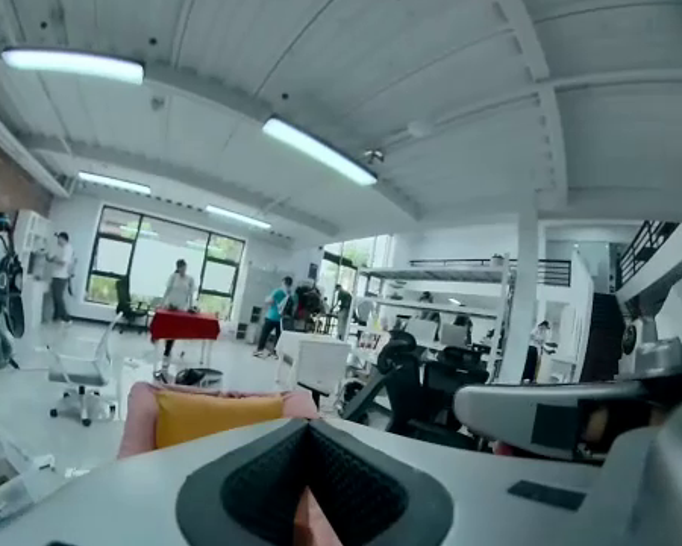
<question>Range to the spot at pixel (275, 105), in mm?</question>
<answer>1785 millimetres</answer>
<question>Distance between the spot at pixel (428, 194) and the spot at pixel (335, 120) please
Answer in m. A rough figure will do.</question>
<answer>1.58 metres</answer>
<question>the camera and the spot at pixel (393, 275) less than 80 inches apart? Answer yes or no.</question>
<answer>no</answer>
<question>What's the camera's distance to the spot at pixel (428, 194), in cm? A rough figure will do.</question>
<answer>296 centimetres</answer>
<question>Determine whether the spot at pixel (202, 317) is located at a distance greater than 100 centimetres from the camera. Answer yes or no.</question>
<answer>yes</answer>
